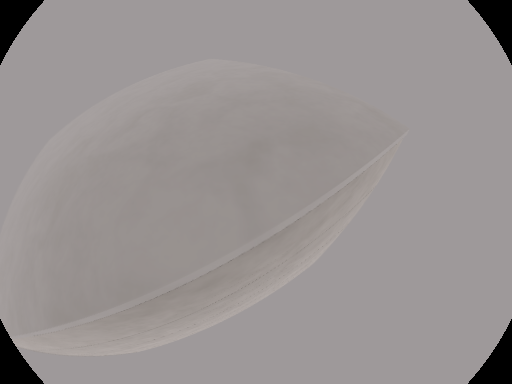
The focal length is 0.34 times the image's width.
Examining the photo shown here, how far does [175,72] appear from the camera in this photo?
2003mm

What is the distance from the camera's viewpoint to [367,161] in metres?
0.53

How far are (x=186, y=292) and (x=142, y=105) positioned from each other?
141.3cm

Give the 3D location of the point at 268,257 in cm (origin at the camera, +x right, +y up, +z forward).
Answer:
(4.3, -22.7, 56.6)

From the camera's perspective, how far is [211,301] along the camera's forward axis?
2.072 feet

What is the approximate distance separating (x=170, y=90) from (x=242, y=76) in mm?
666

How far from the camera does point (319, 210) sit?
525 millimetres

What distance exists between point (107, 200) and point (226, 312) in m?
1.40

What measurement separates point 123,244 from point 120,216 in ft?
0.35

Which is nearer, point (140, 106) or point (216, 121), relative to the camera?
point (216, 121)

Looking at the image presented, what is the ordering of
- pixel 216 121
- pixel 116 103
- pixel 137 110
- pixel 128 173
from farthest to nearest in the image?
pixel 116 103, pixel 137 110, pixel 216 121, pixel 128 173

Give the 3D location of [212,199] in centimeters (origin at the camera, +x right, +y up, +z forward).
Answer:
(-11.6, -2.0, 44.9)

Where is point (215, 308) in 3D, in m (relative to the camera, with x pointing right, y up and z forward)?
(-0.238, -0.684, 0.831)

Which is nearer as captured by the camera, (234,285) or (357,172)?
(357,172)

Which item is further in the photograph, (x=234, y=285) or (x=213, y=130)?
(x=213, y=130)

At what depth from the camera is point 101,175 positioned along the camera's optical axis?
0.55 meters

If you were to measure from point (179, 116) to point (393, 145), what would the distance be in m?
1.14

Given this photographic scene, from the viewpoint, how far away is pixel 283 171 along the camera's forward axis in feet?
1.66

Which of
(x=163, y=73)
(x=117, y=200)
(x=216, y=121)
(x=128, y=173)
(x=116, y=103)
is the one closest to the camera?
(x=117, y=200)

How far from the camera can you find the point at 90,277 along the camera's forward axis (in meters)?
0.28

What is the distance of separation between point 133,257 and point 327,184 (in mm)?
566

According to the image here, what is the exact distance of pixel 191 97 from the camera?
3.296ft

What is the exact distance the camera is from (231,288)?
0.62m
